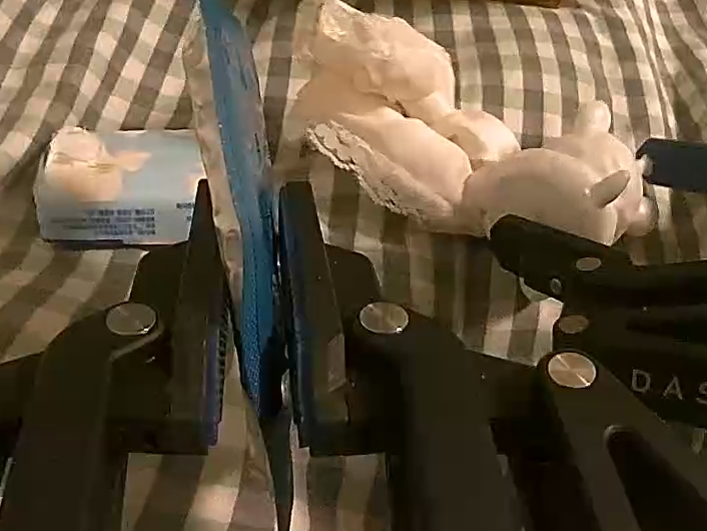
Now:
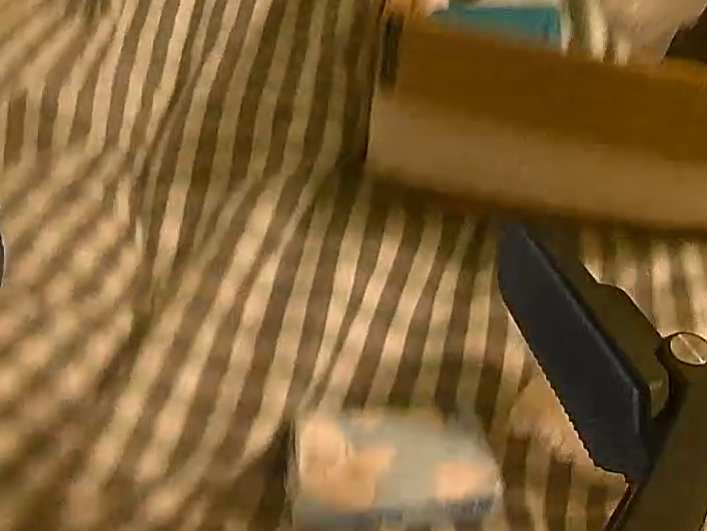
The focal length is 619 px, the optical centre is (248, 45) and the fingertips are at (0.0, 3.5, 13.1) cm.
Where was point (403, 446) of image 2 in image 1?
[159, 153]
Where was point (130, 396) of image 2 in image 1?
out of view
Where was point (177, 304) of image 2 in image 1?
out of view
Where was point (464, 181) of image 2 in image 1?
out of view
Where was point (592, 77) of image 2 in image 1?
out of view
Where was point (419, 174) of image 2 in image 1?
out of view
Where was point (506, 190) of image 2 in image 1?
out of view
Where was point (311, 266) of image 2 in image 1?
[89, 8]
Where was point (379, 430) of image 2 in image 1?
[137, 139]
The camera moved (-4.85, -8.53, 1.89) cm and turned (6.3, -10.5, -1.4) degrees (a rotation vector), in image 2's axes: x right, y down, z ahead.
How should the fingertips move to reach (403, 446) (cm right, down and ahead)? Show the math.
In image 1: (159, 153)
Lens distortion: too large to triangulate
Depth ≈ 18.0 cm
Right of the camera ≈ 5.4 cm
Down from the camera ≈ 14.1 cm
Offset = (right, down, depth) - fingertips = (5.4, 14.1, 18.0) - (0.0, 3.5, 13.1) = (5.4, 10.6, 4.9) cm
Between the fingers? no
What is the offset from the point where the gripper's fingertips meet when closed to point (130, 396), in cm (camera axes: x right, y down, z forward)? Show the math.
In image 1: out of view, so can't triangulate
Depth ≈ 20.3 cm
Right of the camera ≈ -4.4 cm
Down from the camera ≈ 13.2 cm
Offset = (right, down, depth) - fingertips = (-4.4, 13.2, 20.3) - (0.0, 3.5, 13.1) = (-4.4, 9.7, 7.2) cm
Between the fingers? no
